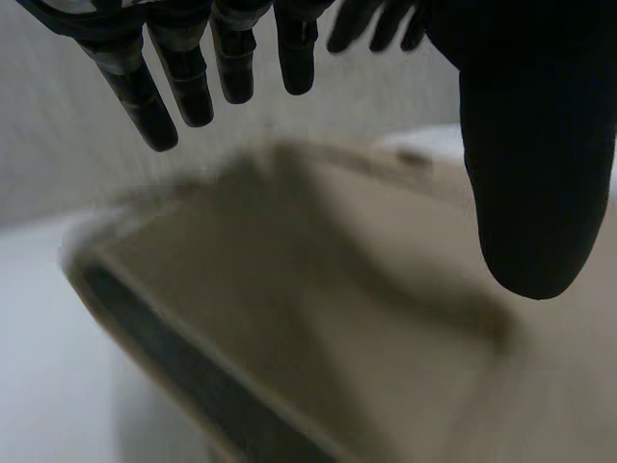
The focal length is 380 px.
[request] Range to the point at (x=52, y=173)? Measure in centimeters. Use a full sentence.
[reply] Along the camera's viewing axis, the point at (x=52, y=173) is 54.0 cm out.
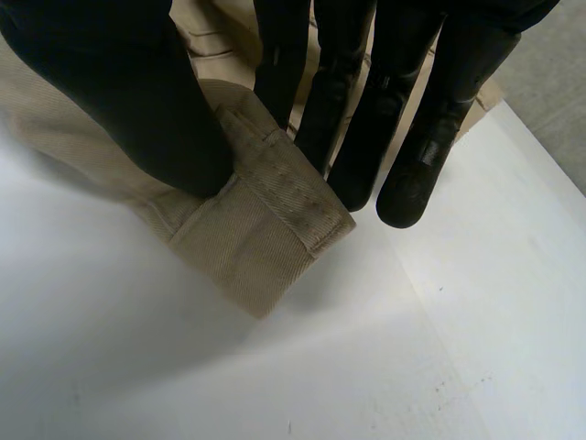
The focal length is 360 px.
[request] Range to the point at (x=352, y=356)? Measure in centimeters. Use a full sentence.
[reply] Along the camera's viewing axis, the point at (x=352, y=356) is 22.5 cm out.
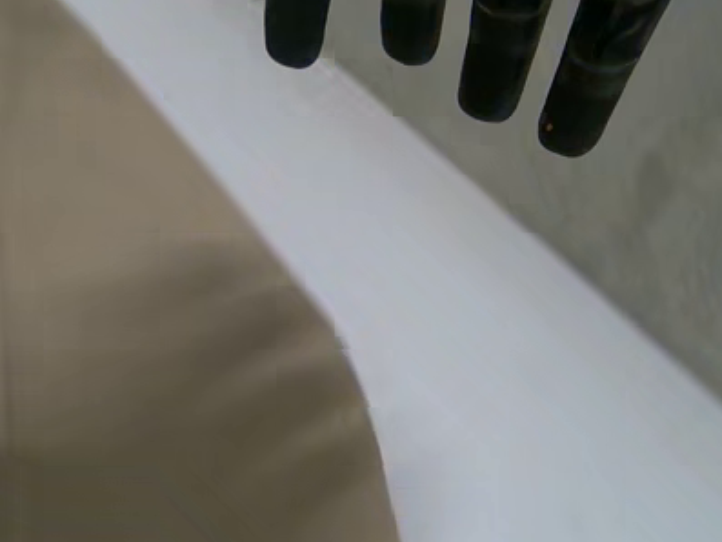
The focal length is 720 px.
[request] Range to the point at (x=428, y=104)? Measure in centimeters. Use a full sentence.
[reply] Along the camera's viewing axis, the point at (x=428, y=104) is 80.5 cm out.
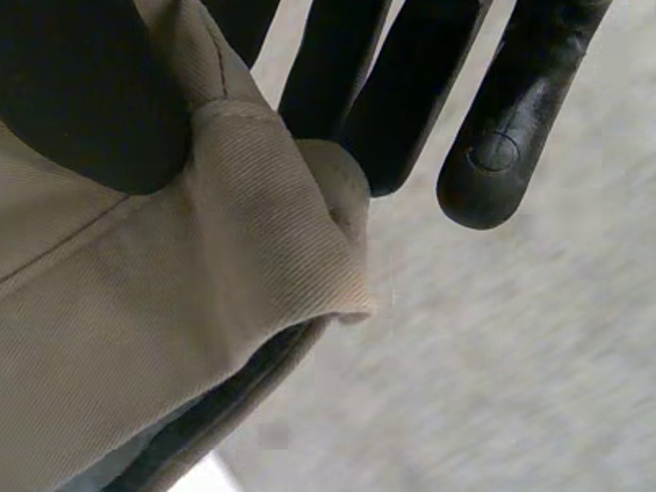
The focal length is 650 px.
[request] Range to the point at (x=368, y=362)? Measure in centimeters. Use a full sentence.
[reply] Along the camera's viewing axis, the point at (x=368, y=362) is 66.4 cm out.
